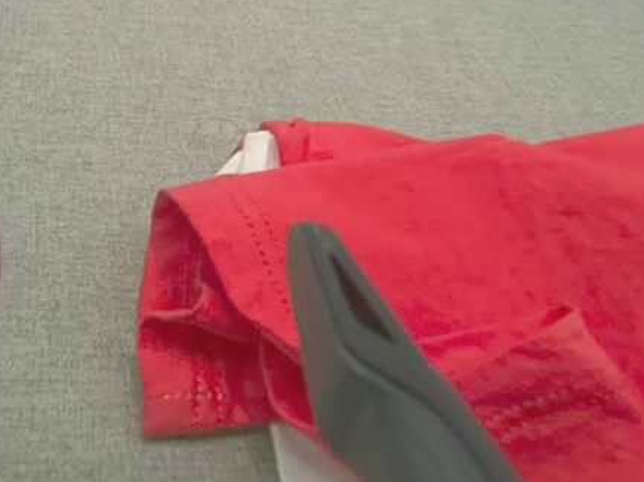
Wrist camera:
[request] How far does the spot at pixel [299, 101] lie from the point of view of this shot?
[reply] Maybe 25.0 centimeters.
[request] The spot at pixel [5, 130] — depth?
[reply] Depth: 19.9 centimeters.
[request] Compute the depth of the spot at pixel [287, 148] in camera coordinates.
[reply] I'd say 20.5 centimeters.
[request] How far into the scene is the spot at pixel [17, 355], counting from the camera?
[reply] The depth is 15.4 centimeters.
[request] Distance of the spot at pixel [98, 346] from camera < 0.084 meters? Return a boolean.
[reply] false
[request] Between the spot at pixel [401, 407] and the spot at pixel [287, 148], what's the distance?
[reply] About 13.2 centimeters, straight-line.
